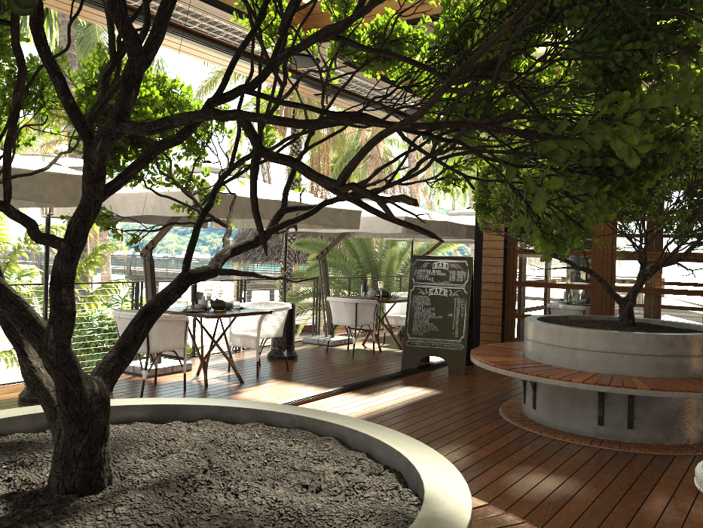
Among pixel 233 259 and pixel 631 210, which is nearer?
pixel 631 210

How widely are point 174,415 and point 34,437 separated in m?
0.47

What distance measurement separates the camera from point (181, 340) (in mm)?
6450

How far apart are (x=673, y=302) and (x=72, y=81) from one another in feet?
25.1

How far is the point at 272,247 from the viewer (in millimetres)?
25749

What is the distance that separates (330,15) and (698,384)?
3801 mm

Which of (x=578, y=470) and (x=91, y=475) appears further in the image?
(x=578, y=470)

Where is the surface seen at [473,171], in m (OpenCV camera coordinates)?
(0.41, -0.31, 2.26)

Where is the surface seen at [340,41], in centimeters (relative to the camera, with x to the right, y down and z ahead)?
(-2, -39, 117)

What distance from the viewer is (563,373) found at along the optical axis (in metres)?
5.12

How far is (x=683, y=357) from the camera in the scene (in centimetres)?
513

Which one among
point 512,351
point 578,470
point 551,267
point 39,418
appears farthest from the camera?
point 551,267

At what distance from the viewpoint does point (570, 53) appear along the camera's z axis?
4.87 feet

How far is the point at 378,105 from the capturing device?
7.03 metres

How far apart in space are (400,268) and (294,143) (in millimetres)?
4110

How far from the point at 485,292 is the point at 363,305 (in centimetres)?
178

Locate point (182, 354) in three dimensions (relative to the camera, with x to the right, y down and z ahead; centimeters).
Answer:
(-166, 88, 655)

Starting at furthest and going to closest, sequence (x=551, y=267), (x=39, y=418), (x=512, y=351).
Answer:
1. (x=551, y=267)
2. (x=512, y=351)
3. (x=39, y=418)

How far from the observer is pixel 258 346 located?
7.36 metres

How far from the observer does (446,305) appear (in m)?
8.15

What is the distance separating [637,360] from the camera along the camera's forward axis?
512 centimetres

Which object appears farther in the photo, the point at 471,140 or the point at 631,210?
the point at 631,210

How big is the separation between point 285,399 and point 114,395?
1591 mm
